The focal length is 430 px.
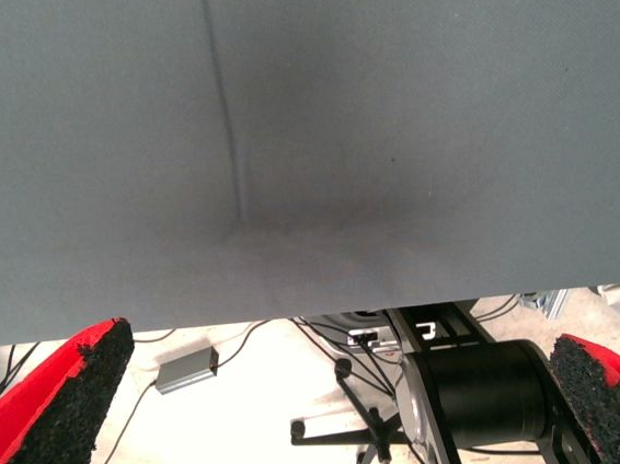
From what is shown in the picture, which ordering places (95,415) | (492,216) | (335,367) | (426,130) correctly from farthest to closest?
1. (335,367)
2. (492,216)
3. (426,130)
4. (95,415)

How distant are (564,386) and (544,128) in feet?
0.433

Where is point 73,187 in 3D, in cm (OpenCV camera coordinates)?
(-10.1, -1.9, 18.0)

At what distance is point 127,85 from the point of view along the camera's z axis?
6.35 inches

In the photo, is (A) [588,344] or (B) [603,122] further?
(B) [603,122]

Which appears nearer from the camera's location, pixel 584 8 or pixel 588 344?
pixel 588 344

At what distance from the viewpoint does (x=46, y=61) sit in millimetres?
155

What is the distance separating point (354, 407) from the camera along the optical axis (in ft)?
5.006

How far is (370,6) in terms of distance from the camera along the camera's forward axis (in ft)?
0.512

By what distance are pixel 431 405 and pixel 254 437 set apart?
4.579 ft

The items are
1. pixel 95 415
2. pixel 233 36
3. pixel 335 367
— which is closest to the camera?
pixel 95 415

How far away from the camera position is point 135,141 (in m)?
0.173

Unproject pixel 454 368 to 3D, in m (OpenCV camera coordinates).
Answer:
(0.176, 0.167, 0.517)

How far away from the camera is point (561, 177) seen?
201 millimetres

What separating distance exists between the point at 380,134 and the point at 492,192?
63 millimetres

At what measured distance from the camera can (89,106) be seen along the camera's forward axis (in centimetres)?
16.4

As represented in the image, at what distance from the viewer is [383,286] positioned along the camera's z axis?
224mm

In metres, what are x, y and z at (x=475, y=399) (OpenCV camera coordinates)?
(0.193, 0.196, 0.492)

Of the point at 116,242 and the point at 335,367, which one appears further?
the point at 335,367

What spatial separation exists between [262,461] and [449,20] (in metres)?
1.927

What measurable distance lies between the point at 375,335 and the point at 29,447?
977 millimetres

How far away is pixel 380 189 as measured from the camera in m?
0.195

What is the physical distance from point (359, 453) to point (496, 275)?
1.805 metres
